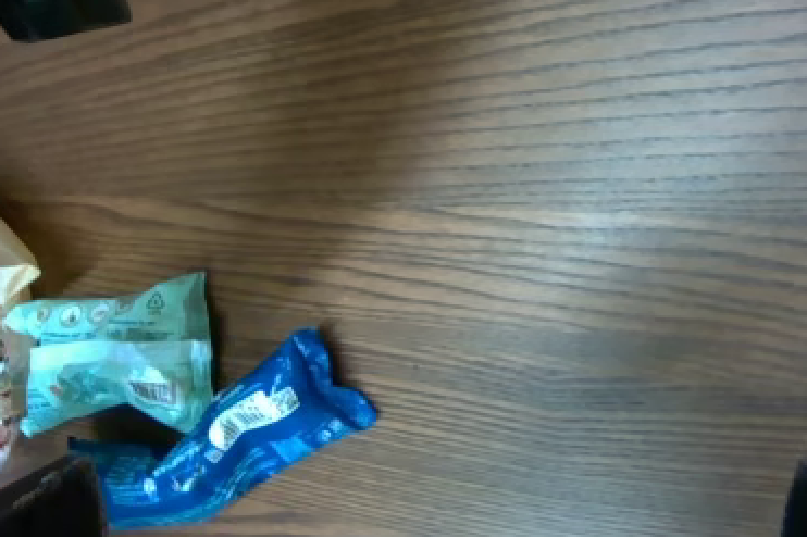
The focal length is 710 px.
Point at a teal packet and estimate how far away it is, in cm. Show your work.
Location: (125, 351)
Opposite edges: (26, 376), (211, 349)
Apparent span = sqrt((211 - 26)^2 + (376 - 349)^2) = 187 px
Actual span: about 9.9 cm
Distance from the camera = focal length * actual span / apparent span = 710 * 9.9 / 187 = 37.6 cm
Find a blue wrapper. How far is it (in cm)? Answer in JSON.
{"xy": [283, 411], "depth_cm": 33.6}
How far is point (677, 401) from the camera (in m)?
0.309
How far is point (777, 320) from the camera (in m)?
0.295
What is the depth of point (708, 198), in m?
0.302
